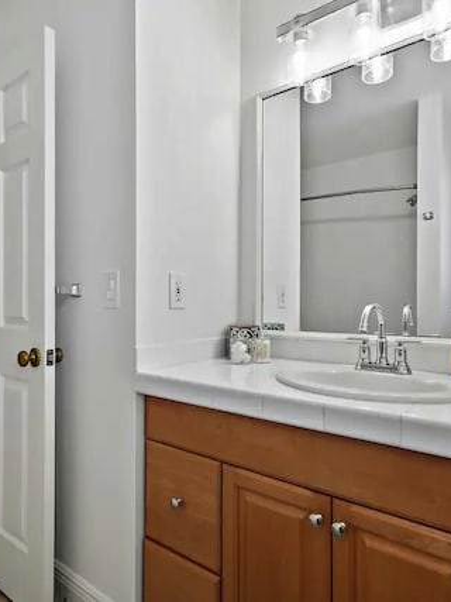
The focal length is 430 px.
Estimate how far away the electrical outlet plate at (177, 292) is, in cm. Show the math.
Endpoints: (176, 272), (176, 310)
Real size ≈ 13.1 cm
Size in pixels = 310 - 272 = 38 px
Depth = focal length · real size / size in pixels = 430 · 13.1 / 38 = 148.2 cm
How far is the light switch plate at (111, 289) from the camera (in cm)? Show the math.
Endpoints: (111, 270), (112, 308)
Real size ≈ 12.7 cm
Size in pixels = √((112 - 111)² + (308 - 270)²) = 38 px
Depth = focal length · real size / size in pixels = 430 · 12.7 / 38 = 143.7 cm
